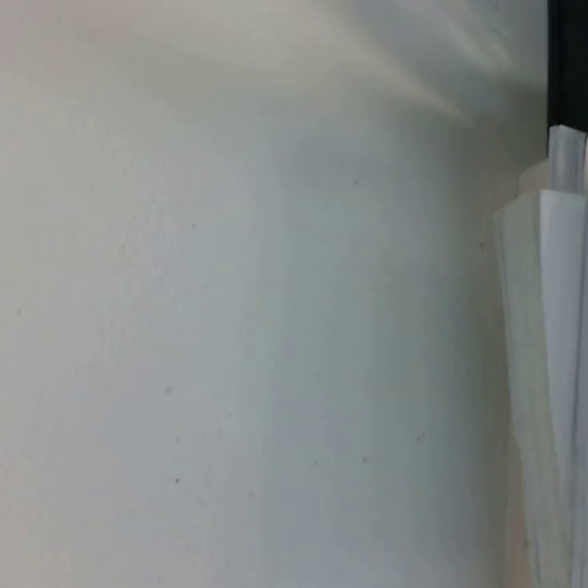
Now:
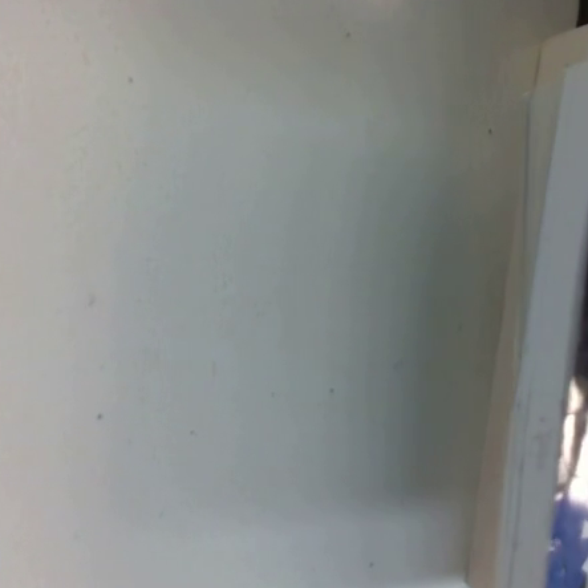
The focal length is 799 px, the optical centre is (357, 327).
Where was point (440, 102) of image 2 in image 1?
[438, 226]
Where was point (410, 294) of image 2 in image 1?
[427, 378]
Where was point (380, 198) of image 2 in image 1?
[395, 303]
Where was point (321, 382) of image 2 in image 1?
[357, 453]
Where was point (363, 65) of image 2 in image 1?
[373, 204]
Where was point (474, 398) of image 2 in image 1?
[490, 465]
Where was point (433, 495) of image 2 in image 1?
[461, 550]
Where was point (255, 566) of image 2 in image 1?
out of view
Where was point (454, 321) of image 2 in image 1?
[466, 400]
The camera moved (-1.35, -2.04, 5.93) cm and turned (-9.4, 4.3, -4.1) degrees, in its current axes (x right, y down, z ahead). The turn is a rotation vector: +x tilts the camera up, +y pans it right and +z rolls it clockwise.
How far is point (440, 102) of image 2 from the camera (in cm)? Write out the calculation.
Same point in image 1: (438, 226)
Lens distortion: small
With the camera's turn undone = (438, 226) rotated by (9.4, -4.3, 4.1) degrees = (391, 94)
Shift in x = 391 - 440 = -49 px
Pixels from centre = 391 - 357 = 34 px
Depth = (focal length * move right - pixels from centre * move ahead) / shift = (799 * (-1.35) - 34 * 5.93) / (-49) = (-1078.65 - 201.62) / (-49) = -1280.27 / (-49) = 26.1 cm
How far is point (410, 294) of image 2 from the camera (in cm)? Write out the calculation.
Same point in image 1: (427, 378)
Lens distortion: small
With the camera's turn undone = (427, 378) rotated by (9.4, -4.3, 4.1) degrees = (368, 249)
Shift in y = 249 - 294 = -45 px
Pixels from centre = 249 - 327 = -78 px
Depth = (focal length * move down - pixels from centre * move ahead) / shift = (799 * (-2.04) - (-78) * 5.93) / (-45) = (-1629.96 - (-462.54)) / (-45) = -1167.42 / (-45) = 25.9 cm
